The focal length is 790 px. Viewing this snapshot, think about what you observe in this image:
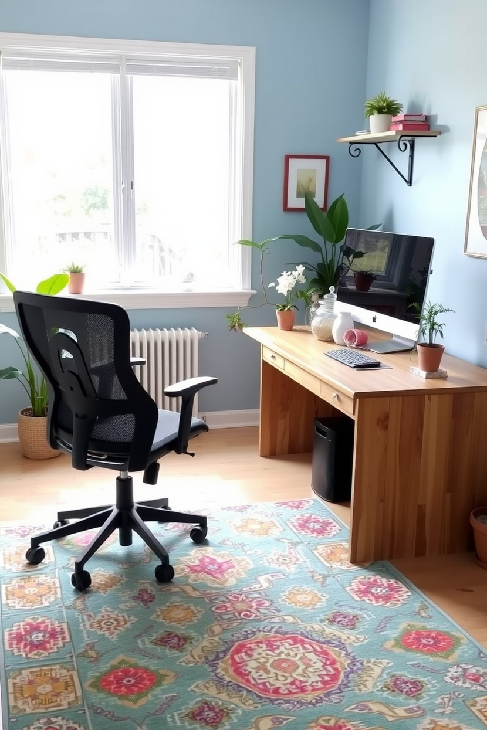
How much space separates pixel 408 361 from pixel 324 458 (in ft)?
1.93

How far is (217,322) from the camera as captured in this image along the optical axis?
4509mm

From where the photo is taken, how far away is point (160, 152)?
14.0ft

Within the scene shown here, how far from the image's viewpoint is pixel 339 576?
9.41ft

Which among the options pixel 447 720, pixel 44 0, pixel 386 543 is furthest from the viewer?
pixel 44 0

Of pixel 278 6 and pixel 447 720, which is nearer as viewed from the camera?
pixel 447 720

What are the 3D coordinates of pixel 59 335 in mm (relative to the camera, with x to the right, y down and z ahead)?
(-601, -98, 2594)

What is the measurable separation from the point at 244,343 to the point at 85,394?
204 centimetres

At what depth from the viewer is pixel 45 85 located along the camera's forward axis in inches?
161

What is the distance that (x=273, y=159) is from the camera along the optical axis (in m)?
4.40

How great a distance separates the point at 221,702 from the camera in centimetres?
214

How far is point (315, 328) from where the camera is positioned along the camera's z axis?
372 centimetres

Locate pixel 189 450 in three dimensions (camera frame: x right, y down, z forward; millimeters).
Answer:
(-288, 455, 4209)

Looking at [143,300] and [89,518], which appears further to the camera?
[143,300]

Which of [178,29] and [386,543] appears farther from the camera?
[178,29]

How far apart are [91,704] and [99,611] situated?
0.49 m

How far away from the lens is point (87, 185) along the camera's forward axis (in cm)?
422

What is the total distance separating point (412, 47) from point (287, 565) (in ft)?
8.39

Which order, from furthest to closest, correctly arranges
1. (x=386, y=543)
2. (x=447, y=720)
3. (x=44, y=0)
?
(x=44, y=0) > (x=386, y=543) > (x=447, y=720)

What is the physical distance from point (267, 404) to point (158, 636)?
5.94 ft

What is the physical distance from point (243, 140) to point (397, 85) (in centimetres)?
85

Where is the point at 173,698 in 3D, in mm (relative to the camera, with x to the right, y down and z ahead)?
(-190, 913, 2153)

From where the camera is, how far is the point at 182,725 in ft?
6.71
